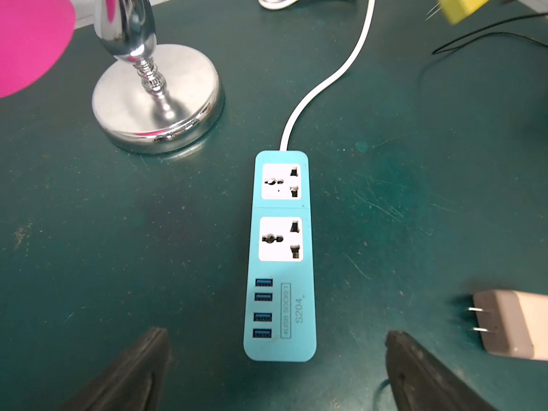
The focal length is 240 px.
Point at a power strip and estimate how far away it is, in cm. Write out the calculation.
Pixel: (281, 256)
Edges: (279, 151), (279, 361)
Apparent span = 361 - 151 = 210 px
True span ≈ 15.2 cm
Depth = focal length · true span / apparent span = 240 · 15.2 / 210 = 17.4 cm
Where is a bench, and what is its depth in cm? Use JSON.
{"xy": [49, 241], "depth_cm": 21.7}
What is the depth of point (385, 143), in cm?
25.6
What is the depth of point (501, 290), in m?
0.174
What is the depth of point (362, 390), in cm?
16.9
